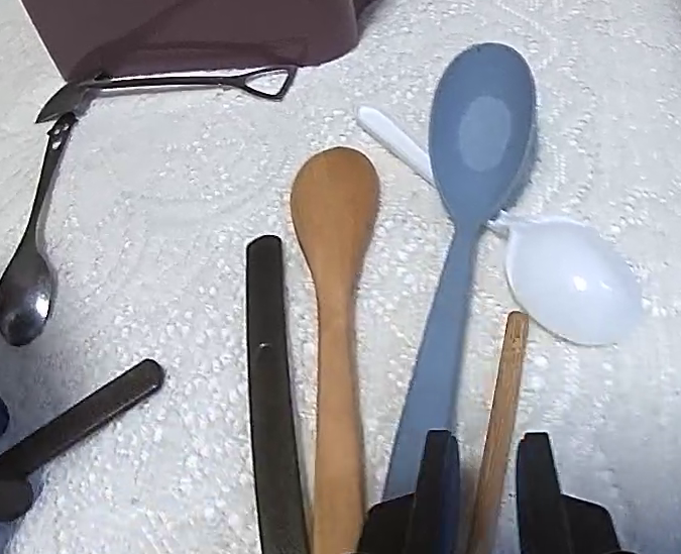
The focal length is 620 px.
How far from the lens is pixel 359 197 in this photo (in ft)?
0.65

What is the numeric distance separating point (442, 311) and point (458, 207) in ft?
0.12

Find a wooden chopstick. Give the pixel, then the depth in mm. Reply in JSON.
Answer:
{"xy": [504, 392], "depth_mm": 153}

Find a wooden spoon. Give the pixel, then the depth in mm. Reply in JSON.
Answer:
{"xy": [335, 249], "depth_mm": 187}

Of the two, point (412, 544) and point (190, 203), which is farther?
point (190, 203)

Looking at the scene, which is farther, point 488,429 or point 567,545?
point 488,429

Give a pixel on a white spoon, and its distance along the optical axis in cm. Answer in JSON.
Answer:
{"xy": [570, 291], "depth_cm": 16.4}

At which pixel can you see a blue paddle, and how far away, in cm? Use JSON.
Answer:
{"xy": [477, 148], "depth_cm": 18.7}

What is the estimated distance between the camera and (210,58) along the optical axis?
0.28m

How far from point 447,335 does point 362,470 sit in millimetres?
43

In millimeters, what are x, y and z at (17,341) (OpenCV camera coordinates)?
(-121, 22, 207)

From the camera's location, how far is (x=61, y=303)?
0.702 ft

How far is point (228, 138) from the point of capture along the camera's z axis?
245 millimetres

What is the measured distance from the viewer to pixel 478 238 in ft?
0.60

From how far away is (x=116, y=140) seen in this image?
266 millimetres

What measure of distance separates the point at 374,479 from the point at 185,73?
8.68 inches

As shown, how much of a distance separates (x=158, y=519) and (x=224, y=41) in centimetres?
20.2

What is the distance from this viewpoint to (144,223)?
0.743 feet

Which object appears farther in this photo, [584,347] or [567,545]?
[584,347]

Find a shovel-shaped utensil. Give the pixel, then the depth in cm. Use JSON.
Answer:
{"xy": [185, 83], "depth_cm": 27.4}

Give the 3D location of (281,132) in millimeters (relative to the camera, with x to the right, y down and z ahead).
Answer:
(-24, -56, 239)

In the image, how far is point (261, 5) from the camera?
24.5 centimetres
